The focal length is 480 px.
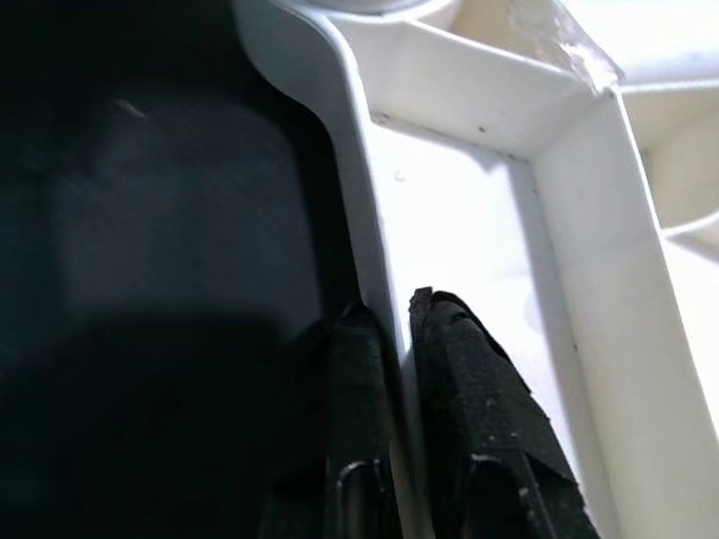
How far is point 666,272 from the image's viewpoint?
11.0 centimetres

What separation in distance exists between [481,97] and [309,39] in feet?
0.17

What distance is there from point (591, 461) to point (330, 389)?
97 mm

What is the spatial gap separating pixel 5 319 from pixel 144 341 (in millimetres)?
29

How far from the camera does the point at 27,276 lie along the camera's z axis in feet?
0.34

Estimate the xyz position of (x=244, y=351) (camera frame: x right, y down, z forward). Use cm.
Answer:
(-2.6, 1.9, 10.9)

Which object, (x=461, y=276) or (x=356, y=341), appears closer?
(x=356, y=341)

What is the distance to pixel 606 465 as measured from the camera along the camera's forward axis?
0.13 meters

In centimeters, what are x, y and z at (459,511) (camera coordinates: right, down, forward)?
(1.3, 3.2, 6.3)

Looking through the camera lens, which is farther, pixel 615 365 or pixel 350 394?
pixel 615 365

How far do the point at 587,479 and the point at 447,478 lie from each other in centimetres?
8.1

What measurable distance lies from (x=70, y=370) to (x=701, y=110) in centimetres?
17.5

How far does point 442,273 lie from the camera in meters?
0.13

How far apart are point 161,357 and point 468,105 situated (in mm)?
102

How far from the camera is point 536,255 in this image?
5.61 inches

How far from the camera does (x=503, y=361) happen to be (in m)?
0.07

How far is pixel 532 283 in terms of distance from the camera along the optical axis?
0.459ft

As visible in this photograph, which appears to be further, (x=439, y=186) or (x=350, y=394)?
(x=439, y=186)

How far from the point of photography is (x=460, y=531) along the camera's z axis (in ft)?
0.20

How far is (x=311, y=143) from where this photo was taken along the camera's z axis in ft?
0.41

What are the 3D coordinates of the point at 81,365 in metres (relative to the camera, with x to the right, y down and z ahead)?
(-0.059, 0.021, 0.101)
